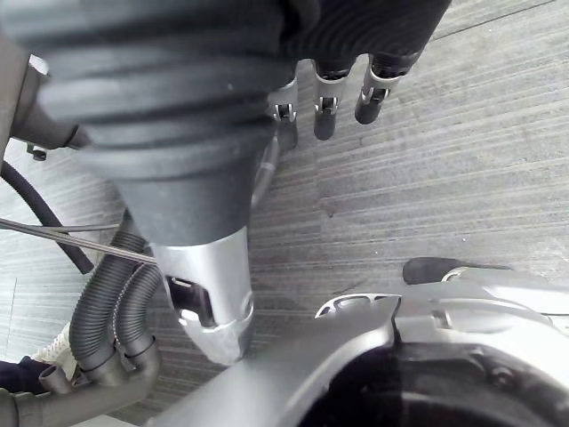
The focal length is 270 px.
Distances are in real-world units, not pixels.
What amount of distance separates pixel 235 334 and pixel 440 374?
57 mm

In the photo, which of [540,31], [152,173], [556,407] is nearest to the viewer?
[152,173]

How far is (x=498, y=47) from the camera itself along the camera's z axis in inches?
20.60

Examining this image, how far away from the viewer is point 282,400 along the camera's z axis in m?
0.062

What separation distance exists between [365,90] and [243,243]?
118 mm

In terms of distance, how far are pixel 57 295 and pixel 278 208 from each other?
1.038m

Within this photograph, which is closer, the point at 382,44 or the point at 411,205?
the point at 382,44

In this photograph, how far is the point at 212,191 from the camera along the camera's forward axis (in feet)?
0.163

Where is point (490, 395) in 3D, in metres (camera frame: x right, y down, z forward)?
(0.055, 0.045, 0.069)

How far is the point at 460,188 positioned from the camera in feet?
1.722

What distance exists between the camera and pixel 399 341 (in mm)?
80

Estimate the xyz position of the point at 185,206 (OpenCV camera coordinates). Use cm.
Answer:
(-1.7, -0.3, 4.9)

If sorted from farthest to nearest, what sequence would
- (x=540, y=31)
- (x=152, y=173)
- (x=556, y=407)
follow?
(x=540, y=31) > (x=556, y=407) > (x=152, y=173)

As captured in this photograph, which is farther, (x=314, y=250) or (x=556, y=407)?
(x=314, y=250)

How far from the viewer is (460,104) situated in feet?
1.775

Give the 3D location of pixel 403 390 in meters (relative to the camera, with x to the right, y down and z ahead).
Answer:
(0.035, 0.046, 0.074)

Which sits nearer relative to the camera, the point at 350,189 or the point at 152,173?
the point at 152,173

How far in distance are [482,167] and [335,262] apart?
34.1 centimetres

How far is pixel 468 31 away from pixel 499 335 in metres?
0.720

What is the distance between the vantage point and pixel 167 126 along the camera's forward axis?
0.042 metres

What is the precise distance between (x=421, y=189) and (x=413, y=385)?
21.91 inches

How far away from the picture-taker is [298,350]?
0.077 metres

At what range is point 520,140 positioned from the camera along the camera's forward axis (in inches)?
19.46
